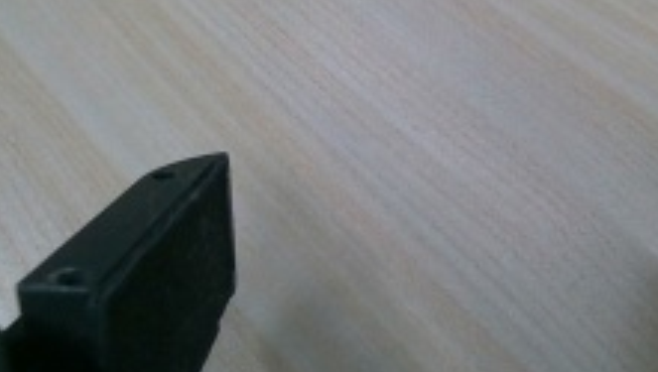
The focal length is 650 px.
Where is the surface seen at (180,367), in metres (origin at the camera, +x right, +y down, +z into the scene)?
(-0.017, 0.021, 0.081)

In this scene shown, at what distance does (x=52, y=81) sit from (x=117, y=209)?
0.250ft

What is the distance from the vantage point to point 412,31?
13.7 cm

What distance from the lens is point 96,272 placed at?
66 mm

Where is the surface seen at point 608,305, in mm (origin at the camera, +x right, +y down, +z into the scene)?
(49, 21, 109)

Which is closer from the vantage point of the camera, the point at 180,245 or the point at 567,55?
the point at 180,245

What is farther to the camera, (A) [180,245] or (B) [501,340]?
(B) [501,340]

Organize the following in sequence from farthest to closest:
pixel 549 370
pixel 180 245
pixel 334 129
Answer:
pixel 334 129 > pixel 549 370 > pixel 180 245

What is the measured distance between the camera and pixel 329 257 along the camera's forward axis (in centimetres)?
12.0

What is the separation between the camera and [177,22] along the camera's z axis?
14.5cm

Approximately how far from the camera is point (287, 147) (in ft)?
0.42

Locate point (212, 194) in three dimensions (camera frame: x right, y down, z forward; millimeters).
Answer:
(-15, 1, 88)

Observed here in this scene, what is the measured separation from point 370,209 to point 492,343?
3.3 cm

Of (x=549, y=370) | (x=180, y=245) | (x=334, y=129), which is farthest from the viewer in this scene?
(x=334, y=129)

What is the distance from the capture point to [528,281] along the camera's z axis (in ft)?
0.37

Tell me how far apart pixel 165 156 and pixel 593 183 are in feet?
0.27

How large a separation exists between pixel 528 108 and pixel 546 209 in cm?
2.2

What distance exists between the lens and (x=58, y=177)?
0.13 m

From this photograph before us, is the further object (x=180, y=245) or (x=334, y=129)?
(x=334, y=129)

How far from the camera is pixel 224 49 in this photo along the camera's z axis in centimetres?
14.0

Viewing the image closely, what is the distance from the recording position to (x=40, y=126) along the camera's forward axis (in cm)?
13.8

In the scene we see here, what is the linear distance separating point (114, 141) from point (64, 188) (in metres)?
0.01
